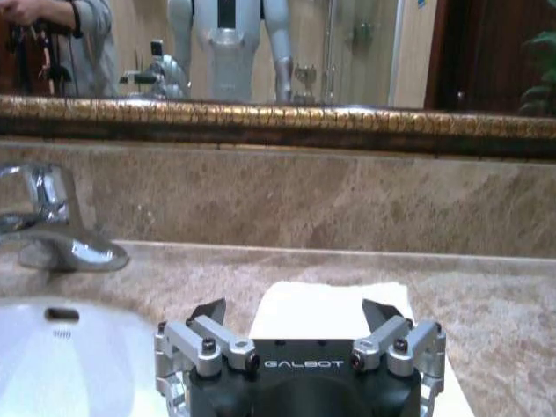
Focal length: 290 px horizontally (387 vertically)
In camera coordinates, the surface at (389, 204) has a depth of 45.8cm.
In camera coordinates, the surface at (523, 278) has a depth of 41.8cm.
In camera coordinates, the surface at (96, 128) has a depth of 44.1cm.
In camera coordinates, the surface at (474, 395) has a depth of 25.3cm.
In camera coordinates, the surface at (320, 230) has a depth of 47.0cm.
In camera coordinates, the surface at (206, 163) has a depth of 45.2cm.
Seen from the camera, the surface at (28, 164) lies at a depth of 35.0cm.
